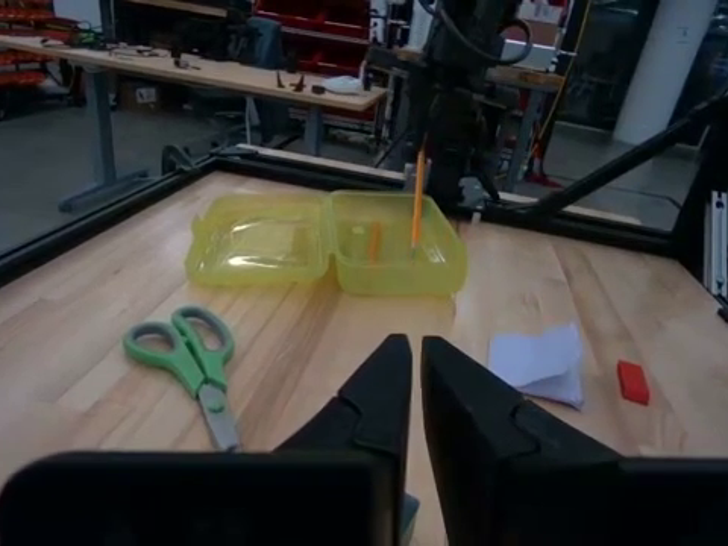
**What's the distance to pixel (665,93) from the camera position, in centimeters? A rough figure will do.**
It's 448 cm away.

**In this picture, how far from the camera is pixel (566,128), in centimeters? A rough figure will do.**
Maybe 515 cm.

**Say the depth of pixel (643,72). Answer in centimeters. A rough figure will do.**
453 cm.

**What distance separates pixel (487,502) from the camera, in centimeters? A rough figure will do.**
Pixel (487,502) sits about 6 cm away.

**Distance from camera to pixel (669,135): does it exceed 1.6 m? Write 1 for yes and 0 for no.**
0

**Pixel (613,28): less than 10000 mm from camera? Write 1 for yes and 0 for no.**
1

